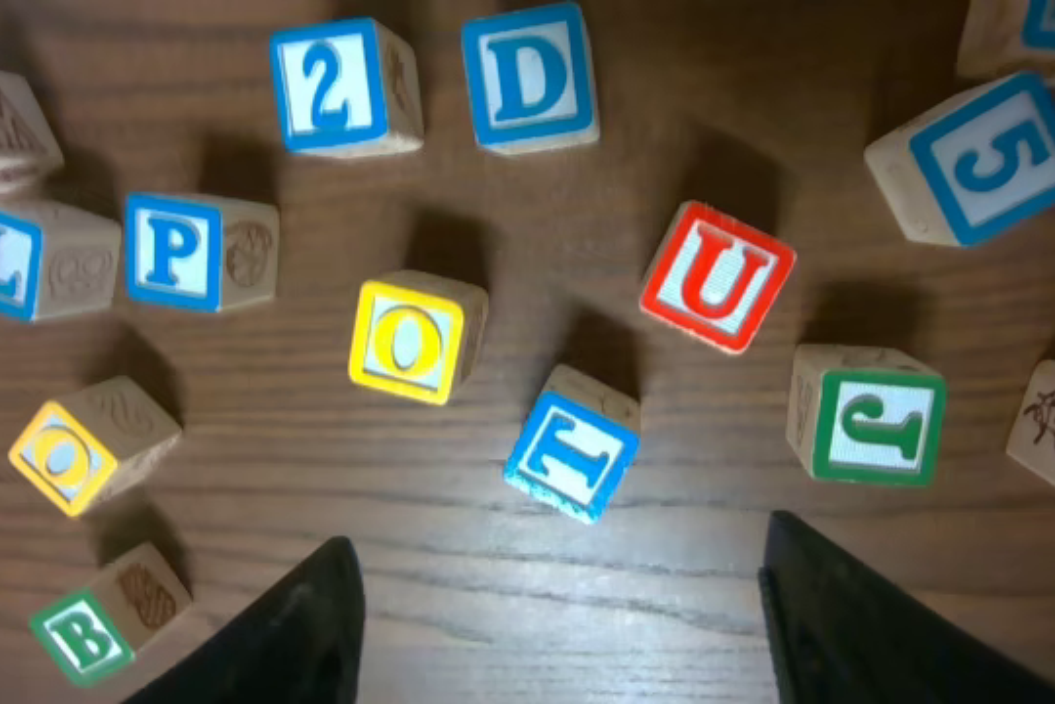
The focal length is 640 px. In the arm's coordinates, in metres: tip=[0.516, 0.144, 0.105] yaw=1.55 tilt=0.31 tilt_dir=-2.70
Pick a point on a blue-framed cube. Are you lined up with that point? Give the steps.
Blue-framed cube: at (344, 65)
Spot straight below the gripper: (587, 436)
Error right in the picture ~ -0.063 m
Error up in the picture ~ 0.096 m
Picture right, in the arm's axes = (cos(yaw), sin(yaw)) = (cos(1.55), sin(1.55)) = (0.021, 1.000)
Picture up, in the arm's axes = (-sin(yaw), cos(yaw)) = (-1.000, 0.021)
Move = error right * picture right + error up * picture up = -0.063 * (0.021, 1.000) + 0.096 * (-1.000, 0.021) = (-0.097, -0.061) m
New position = tip + move = (0.516, 0.144) + (-0.097, -0.061) = (0.419, 0.083) m
Distance to move = sqrt((-0.097)**2 + (-0.061)**2) = 0.115 m
Lined up (within 0.02 m)? 0.115 >= 0.02, so no
